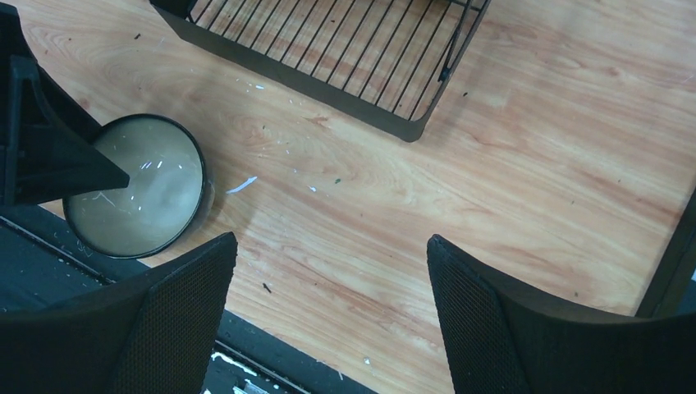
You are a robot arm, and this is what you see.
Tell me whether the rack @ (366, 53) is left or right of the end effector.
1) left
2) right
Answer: 2
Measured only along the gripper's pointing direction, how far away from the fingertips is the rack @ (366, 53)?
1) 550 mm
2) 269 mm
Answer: 2
